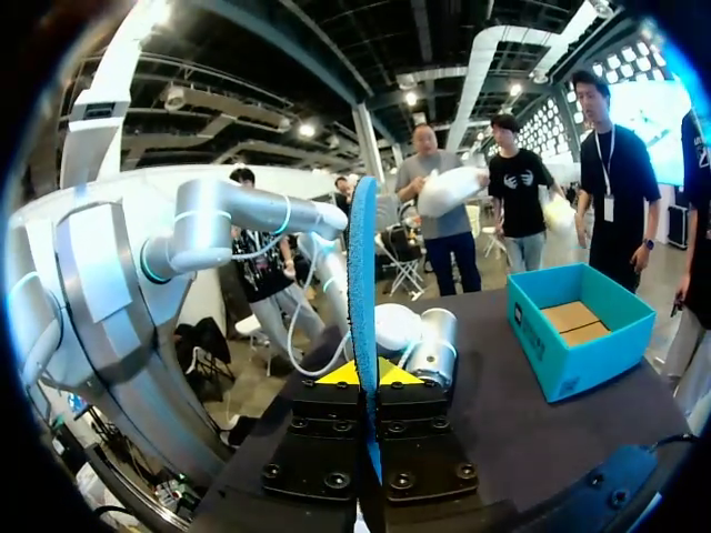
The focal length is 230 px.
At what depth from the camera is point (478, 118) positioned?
205.99 inches

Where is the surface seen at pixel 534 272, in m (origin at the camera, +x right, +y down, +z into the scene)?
(0.487, -0.002, 0.574)

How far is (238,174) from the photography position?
4.325 feet

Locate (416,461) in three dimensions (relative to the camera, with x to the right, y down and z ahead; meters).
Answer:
(0.013, 0.056, 0.052)

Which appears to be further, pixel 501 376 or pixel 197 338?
pixel 197 338

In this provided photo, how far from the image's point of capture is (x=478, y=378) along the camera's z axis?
453 millimetres

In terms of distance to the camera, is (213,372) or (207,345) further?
(213,372)

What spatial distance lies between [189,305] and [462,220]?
2920 mm

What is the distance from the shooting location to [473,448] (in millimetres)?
291

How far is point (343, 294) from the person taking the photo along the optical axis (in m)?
0.57

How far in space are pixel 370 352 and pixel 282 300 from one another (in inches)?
64.77

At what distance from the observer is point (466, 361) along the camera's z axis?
520 millimetres

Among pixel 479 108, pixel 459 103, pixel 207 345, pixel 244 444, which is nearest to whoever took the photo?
pixel 244 444

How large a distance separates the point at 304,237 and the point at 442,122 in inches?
274.98

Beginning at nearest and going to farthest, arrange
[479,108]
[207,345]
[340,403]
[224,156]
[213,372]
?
[340,403]
[207,345]
[213,372]
[224,156]
[479,108]

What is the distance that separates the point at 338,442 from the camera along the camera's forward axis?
0.06 metres

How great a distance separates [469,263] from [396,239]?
1.25 m

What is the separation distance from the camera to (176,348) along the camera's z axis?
1398 millimetres

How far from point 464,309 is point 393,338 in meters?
0.43

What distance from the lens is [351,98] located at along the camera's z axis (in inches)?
153.25

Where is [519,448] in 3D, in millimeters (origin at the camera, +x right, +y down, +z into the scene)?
(251, 296, 251)

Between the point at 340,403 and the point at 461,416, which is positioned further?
the point at 461,416

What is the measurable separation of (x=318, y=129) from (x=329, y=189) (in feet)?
5.24
